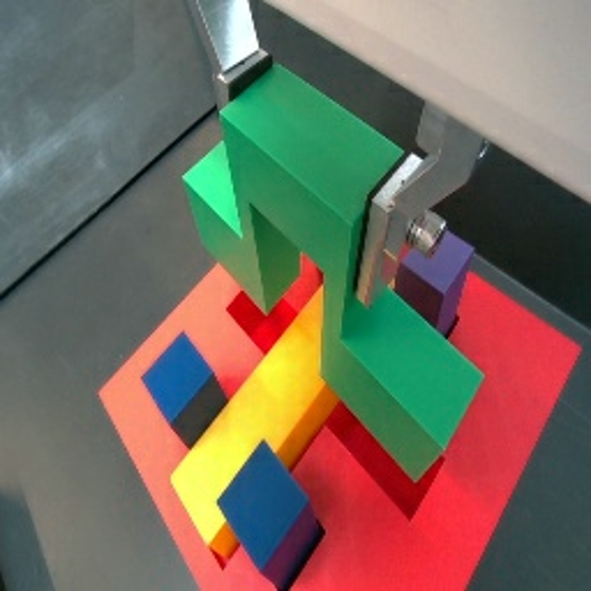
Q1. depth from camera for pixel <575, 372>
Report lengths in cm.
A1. 26.5 centimeters

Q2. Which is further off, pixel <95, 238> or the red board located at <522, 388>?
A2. pixel <95, 238>

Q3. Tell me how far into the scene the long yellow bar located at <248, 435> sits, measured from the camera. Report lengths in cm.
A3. 19.9 centimeters

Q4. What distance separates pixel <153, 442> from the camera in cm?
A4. 23.7 centimeters

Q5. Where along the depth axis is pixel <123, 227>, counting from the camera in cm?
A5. 41.7 centimeters

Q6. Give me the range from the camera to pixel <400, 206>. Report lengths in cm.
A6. 10.6 centimeters

